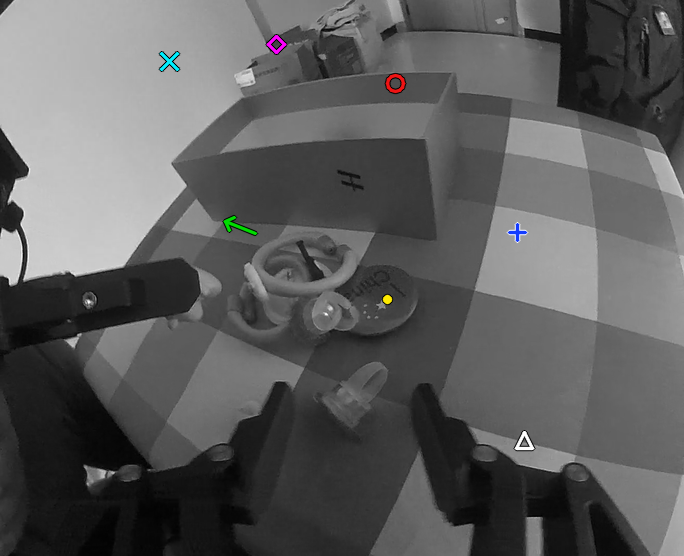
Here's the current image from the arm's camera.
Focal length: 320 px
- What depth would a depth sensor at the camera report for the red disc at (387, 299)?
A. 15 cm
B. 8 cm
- A. 15 cm
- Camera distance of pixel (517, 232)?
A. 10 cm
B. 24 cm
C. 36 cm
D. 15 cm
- D. 15 cm
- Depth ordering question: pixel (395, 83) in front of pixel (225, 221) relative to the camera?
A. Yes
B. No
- A. Yes
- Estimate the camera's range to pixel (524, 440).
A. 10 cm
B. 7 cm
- A. 10 cm
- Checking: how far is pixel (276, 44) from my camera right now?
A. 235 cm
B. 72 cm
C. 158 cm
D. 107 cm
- D. 107 cm
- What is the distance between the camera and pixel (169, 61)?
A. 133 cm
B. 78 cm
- B. 78 cm
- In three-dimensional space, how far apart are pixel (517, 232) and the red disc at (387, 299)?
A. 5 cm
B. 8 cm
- B. 8 cm
